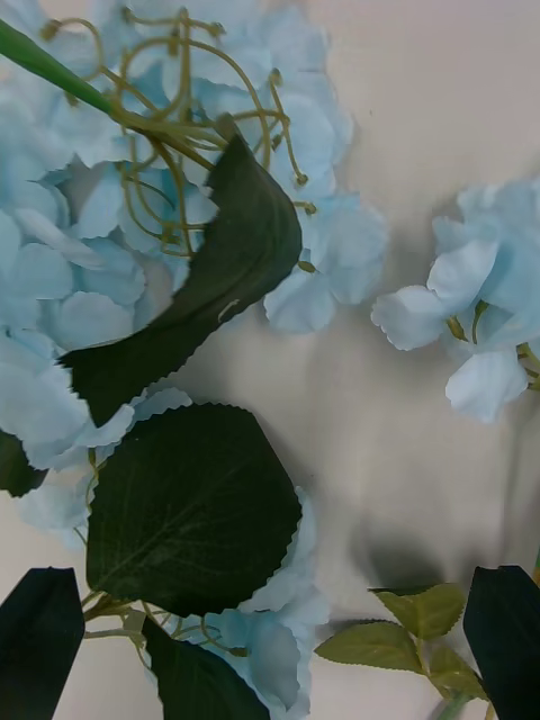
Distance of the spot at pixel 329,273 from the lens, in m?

0.182

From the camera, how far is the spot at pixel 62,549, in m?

0.283

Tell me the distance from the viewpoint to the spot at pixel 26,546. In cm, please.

29.0

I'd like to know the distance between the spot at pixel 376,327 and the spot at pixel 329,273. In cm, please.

3.6

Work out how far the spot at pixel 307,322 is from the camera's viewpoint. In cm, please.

19.0

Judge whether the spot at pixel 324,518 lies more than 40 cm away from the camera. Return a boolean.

false

